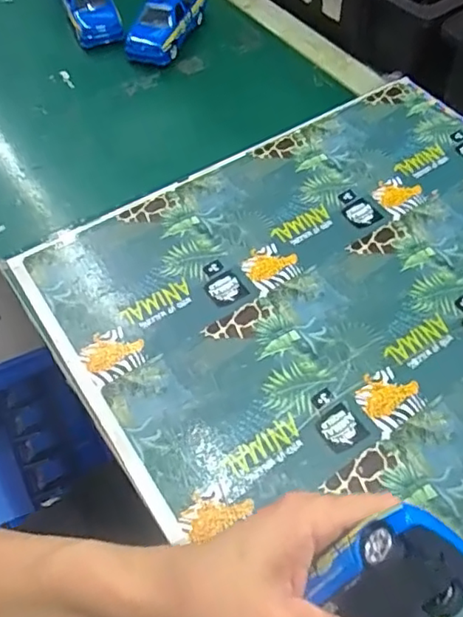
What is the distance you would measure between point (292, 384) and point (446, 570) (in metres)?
0.175

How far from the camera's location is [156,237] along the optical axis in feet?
1.658

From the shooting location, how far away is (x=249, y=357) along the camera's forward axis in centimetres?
43.8

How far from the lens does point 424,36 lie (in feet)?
1.840

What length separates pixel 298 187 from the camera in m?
0.536

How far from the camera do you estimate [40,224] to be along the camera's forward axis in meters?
0.513

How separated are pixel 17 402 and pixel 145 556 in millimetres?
822

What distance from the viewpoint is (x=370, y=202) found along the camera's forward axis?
0.525m

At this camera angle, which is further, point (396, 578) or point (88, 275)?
point (88, 275)

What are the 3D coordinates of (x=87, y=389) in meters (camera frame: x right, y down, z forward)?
(-0.104, 0.057, 0.428)

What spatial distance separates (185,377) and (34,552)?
0.510ft

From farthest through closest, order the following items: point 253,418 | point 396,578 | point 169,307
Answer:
point 169,307
point 253,418
point 396,578

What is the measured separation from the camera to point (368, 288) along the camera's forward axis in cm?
47.3

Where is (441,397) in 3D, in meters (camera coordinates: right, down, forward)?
(0.150, 0.062, 0.419)

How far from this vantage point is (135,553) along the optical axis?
11.91 inches

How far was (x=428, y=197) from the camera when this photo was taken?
0.529 meters

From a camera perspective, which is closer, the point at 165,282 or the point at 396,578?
the point at 396,578

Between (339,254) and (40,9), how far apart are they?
1.737ft

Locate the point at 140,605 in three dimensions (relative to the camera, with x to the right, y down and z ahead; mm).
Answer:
(-42, 136, 279)

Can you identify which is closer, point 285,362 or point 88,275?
point 285,362

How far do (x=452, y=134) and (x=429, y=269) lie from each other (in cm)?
17.6

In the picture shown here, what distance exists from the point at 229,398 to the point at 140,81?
38.7 centimetres

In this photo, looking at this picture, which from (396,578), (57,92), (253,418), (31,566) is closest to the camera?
(396,578)
